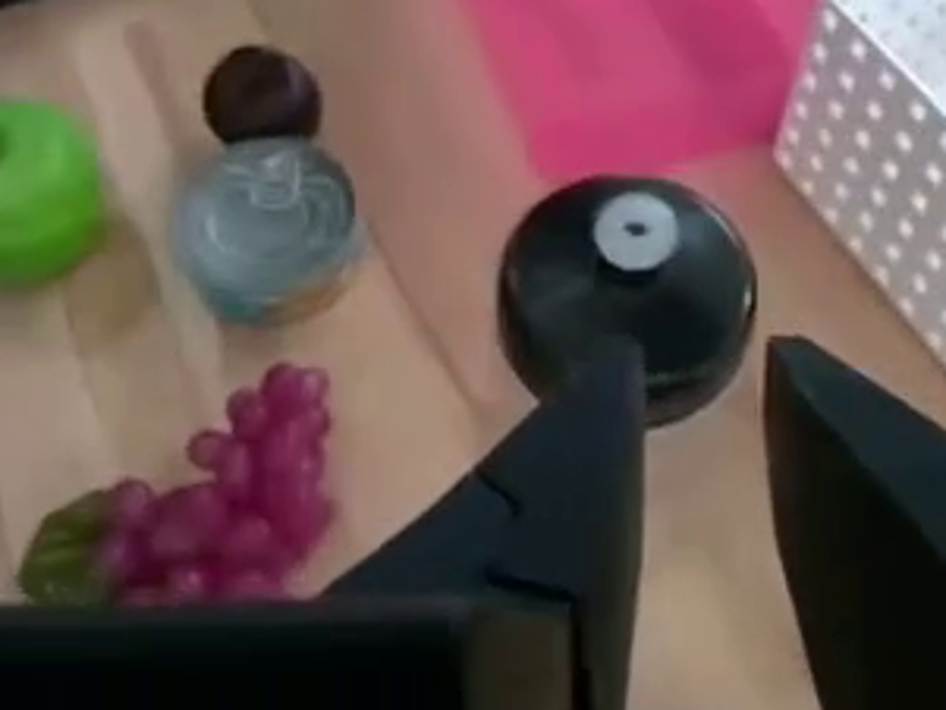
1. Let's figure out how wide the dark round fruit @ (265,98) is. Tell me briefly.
The real-world width of the dark round fruit @ (265,98) is close to 5.5 centimeters.
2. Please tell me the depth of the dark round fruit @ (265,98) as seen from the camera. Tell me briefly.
Along the camera's viewing axis, the dark round fruit @ (265,98) is 48.9 centimeters out.
